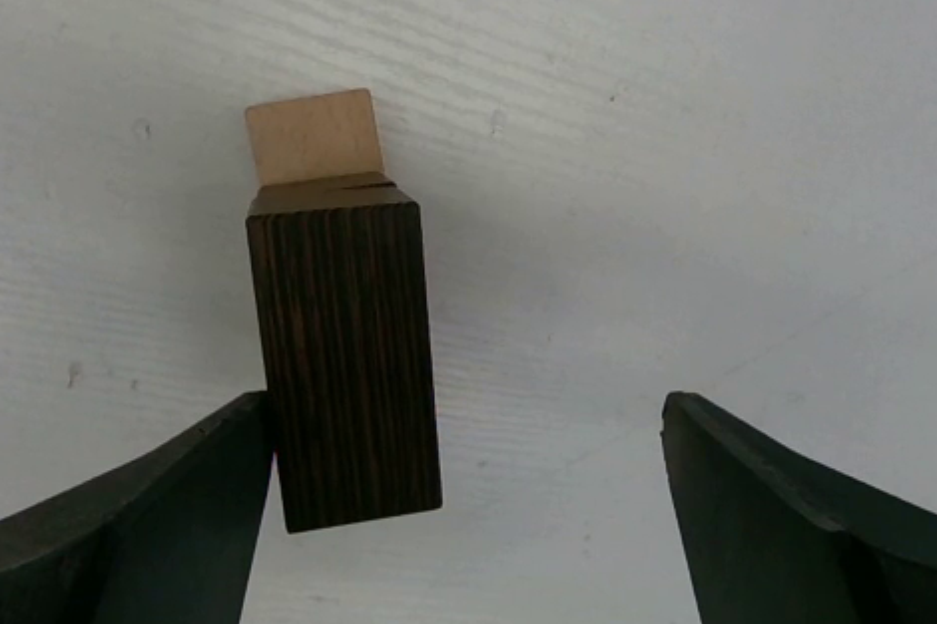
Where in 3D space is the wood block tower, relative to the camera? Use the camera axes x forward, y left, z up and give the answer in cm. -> (13.8, 2.3, -1.0)
